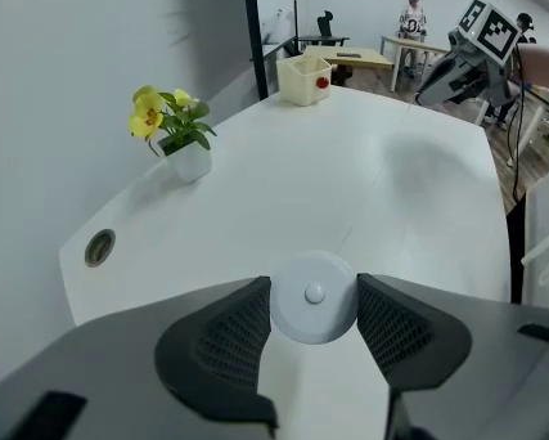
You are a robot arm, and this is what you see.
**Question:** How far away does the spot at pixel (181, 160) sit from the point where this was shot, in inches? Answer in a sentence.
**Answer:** In this image, the depth of the spot at pixel (181, 160) is roughly 11.2 inches.

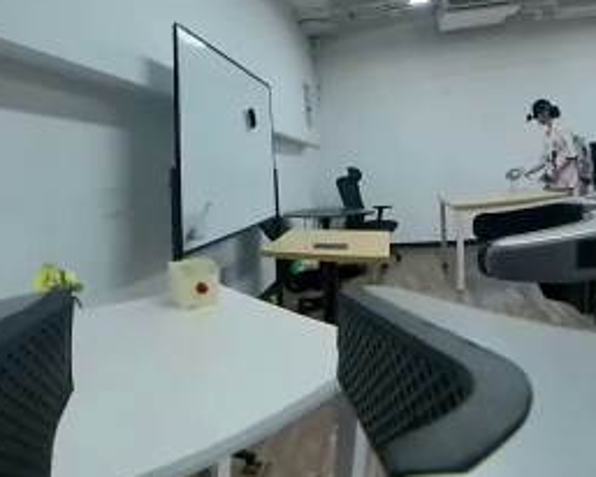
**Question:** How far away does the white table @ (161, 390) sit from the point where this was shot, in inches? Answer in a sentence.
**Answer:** In this image, the depth of the white table @ (161, 390) is roughly 22.6 inches.

